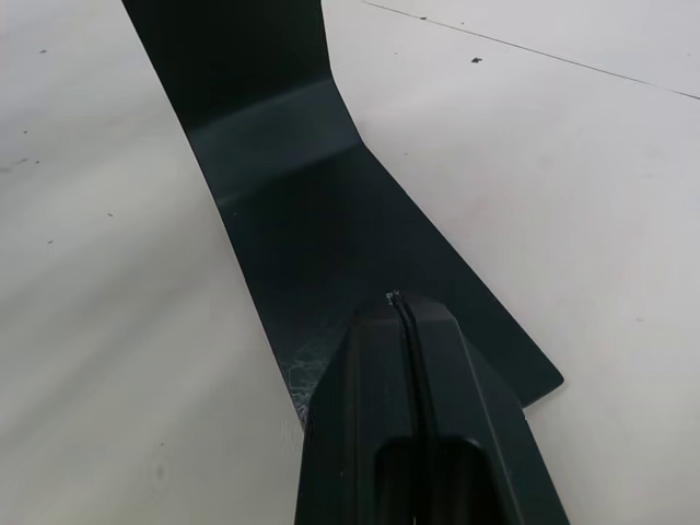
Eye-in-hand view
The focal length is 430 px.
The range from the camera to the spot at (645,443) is 3.6 in.
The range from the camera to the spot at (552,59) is 6.9 in.
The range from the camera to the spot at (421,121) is 6.1 in.
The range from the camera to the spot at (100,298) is 4.9 in.
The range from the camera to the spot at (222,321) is 4.5 in.
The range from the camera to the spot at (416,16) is 8.0 in.
